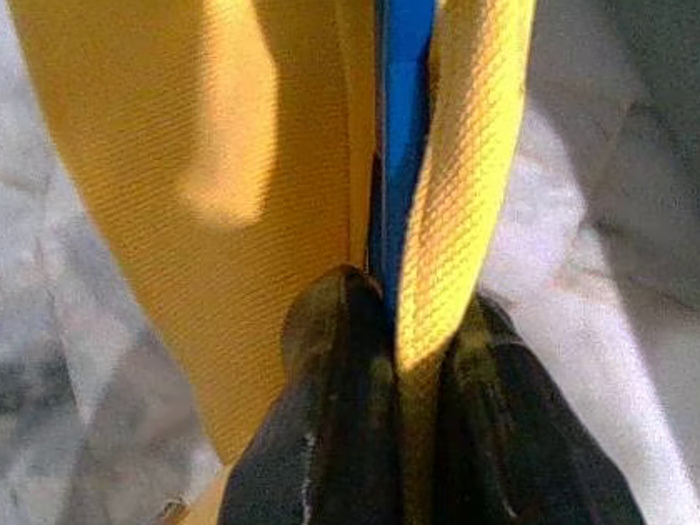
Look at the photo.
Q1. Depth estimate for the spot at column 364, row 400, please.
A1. 6.5 cm

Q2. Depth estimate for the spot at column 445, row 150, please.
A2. 7.0 cm

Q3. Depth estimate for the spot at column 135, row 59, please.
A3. 12.2 cm

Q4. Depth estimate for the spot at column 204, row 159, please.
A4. 12.0 cm

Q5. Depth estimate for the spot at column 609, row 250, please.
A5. 74.7 cm

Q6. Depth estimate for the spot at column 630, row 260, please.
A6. 74.4 cm

